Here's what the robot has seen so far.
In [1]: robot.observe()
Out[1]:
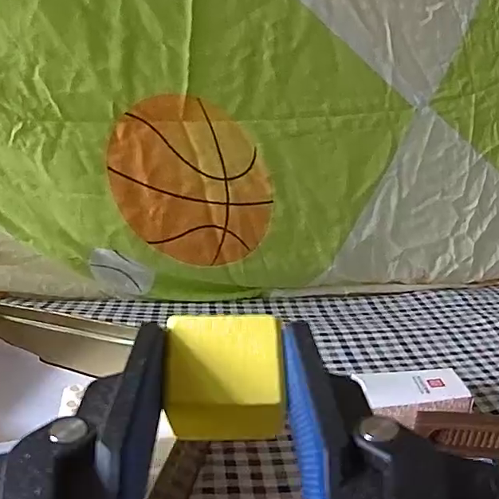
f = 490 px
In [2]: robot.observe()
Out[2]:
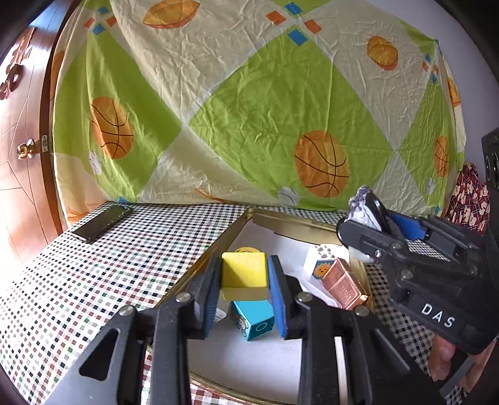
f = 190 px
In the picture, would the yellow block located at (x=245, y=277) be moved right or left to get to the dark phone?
left
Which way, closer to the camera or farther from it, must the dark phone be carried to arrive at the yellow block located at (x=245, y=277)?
closer
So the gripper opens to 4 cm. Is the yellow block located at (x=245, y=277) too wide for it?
Nope
